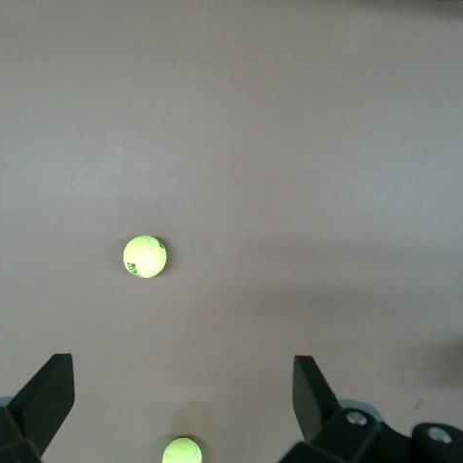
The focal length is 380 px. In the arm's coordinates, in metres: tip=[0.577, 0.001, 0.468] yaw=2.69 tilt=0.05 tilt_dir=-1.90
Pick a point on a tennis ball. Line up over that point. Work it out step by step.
Tennis ball: pixel (144, 251)
Spot straight below the gripper: (203, 261)
Gap right in the image ≈ -0.091 m
Gap up in the image ≈ 0.023 m
Image right, in the arm's axes = (cos(yaw), sin(yaw)) = (cos(2.69), sin(2.69)) = (-0.900, 0.436)
Image up, in the arm's axes = (-sin(yaw), cos(yaw)) = (-0.436, -0.900)
Move = gap right · image right + gap up · image up = -0.091 · (-0.900, 0.436) + 0.023 · (-0.436, -0.900) = (0.072, -0.060) m
Target = tip + move = (0.577, 0.001) + (0.072, -0.060) = (0.649, -0.059) m
Distance to move = √(0.072² + (-0.060)²) = 0.094 m
Already lined up (within 0.02 m)? 0.094 ≥ 0.02, so no
